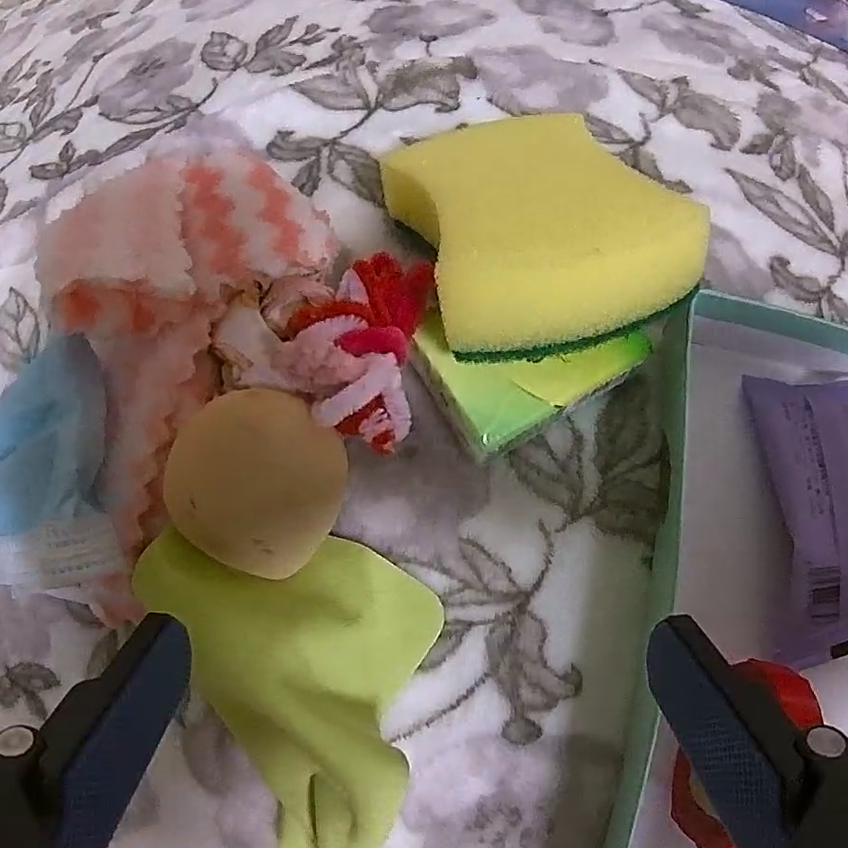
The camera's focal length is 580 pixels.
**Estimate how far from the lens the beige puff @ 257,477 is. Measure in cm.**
Its depth is about 14.5 cm.

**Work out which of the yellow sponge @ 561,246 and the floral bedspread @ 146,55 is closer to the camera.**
The yellow sponge, it seems.

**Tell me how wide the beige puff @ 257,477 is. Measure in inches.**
Best guess: 1.9 in.

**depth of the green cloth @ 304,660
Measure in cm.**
Its depth is about 14.9 cm.

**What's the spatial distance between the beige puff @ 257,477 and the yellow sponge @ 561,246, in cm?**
Looks like 9.5 cm.

